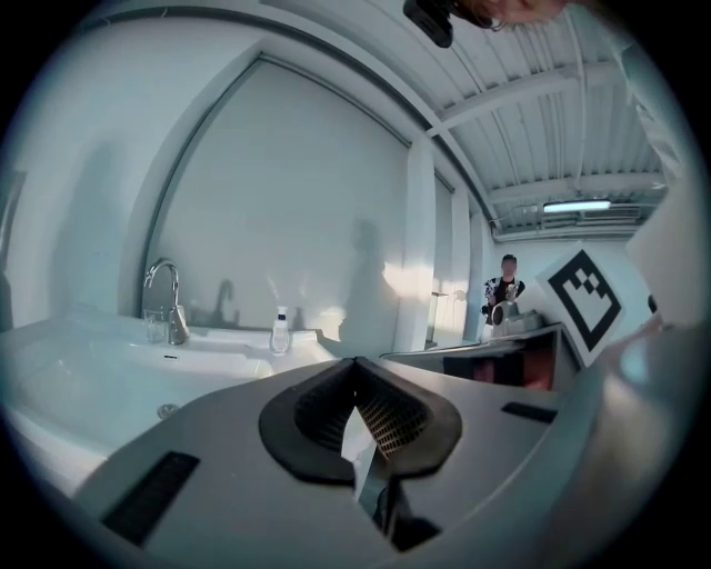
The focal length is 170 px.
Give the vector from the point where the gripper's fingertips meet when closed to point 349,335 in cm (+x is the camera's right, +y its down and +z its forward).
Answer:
(-3.2, 25.8, 85.3)

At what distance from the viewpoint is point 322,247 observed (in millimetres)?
851

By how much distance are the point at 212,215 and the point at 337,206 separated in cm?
62.1

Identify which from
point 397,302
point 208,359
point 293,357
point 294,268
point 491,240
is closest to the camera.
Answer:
point 208,359

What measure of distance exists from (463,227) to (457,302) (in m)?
0.904

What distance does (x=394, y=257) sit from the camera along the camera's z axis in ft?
3.938

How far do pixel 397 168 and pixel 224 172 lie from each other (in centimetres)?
125.8

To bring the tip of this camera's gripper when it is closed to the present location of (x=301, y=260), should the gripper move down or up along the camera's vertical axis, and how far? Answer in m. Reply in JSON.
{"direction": "up", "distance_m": 0.159}

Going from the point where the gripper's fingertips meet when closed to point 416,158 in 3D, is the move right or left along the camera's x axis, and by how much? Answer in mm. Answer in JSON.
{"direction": "right", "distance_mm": 565}

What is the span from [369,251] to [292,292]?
0.539 metres

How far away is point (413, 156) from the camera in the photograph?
129.4 centimetres

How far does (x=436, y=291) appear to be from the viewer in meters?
1.580

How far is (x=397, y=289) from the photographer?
4.004ft

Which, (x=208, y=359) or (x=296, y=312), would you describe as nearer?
(x=208, y=359)

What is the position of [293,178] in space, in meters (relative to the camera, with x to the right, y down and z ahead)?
(-0.300, -0.526, 0.740)

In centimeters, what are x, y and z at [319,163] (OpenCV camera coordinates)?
(-19.2, -66.9, 82.0)

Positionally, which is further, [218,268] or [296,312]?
[296,312]

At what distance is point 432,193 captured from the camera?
1.272 metres

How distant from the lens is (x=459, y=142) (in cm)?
137.1

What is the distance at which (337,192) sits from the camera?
2.940 feet

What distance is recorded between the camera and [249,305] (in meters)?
0.643

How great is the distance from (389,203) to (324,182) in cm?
53.1

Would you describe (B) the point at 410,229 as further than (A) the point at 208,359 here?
Yes

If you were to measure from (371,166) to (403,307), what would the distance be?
1.066 m

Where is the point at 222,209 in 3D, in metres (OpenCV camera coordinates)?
(-0.544, -0.304, 0.562)

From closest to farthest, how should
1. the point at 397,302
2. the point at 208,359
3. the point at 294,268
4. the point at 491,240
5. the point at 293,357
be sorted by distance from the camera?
the point at 208,359
the point at 293,357
the point at 294,268
the point at 397,302
the point at 491,240

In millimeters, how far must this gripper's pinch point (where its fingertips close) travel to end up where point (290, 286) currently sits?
713
